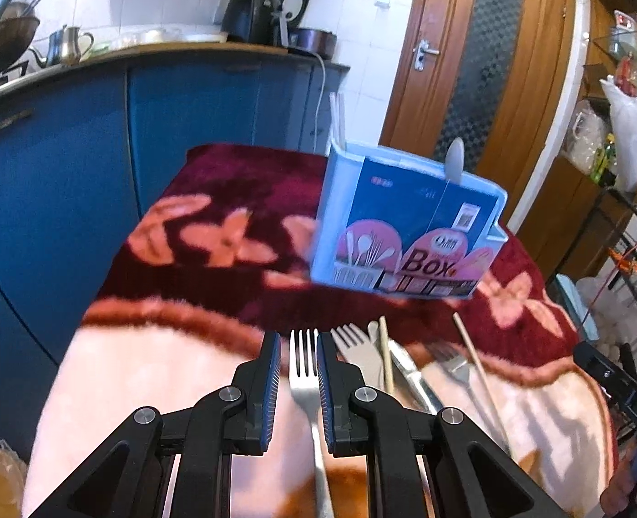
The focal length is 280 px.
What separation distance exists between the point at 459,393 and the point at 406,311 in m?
0.088

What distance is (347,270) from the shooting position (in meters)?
0.241

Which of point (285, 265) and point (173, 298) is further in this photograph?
point (285, 265)

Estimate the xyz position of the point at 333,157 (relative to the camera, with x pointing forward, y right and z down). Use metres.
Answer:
(0.206, 0.012, -0.078)

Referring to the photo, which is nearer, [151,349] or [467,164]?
[151,349]

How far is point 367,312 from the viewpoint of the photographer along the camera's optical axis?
0.763ft

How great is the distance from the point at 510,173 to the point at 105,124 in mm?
1685

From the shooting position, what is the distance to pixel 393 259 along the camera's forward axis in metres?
0.228

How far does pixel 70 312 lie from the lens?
17.36 inches

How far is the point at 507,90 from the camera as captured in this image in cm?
99.0

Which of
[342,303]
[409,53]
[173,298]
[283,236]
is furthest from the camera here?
[409,53]

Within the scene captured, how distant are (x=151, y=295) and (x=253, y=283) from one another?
3.43 inches

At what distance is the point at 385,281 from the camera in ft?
0.807

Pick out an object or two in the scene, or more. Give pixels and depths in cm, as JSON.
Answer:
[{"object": "steel knife", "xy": [412, 379], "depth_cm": 18.5}, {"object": "thin wooden chopstick", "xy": [387, 356], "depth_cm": 19.1}, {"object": "blue utensil box", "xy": [403, 229], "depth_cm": 21.1}, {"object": "steel fork", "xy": [307, 388], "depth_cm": 17.1}, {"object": "floral blanket", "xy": [198, 365], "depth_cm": 16.6}, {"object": "pale wide fork", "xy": [355, 349], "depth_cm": 19.5}]

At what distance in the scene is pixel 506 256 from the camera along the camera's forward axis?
1.198 ft

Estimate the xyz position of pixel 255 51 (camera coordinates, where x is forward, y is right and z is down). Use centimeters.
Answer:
(63.2, -17.1, -60.1)

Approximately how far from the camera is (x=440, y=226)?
0.209 meters

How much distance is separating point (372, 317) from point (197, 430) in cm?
18.9
